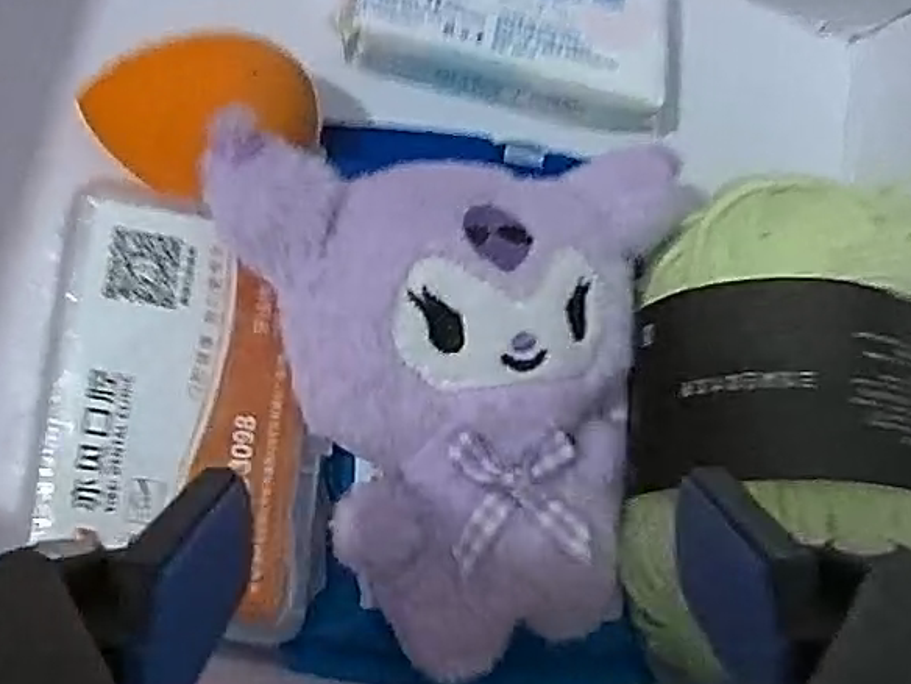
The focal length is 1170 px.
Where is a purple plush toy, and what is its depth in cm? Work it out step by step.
Location: (459, 305)
Opposite edges: (400, 644), (445, 162)
Size in pixels = √((445 - 400)² + (644 - 162)²) = 484 px
Physical size ≈ 9.5 cm
Distance = focal length × physical size / size in pixels = 1170 × 9.5 / 484 = 23.0 cm
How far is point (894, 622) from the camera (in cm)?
8.4
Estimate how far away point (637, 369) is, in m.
0.248
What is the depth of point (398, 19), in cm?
27.1
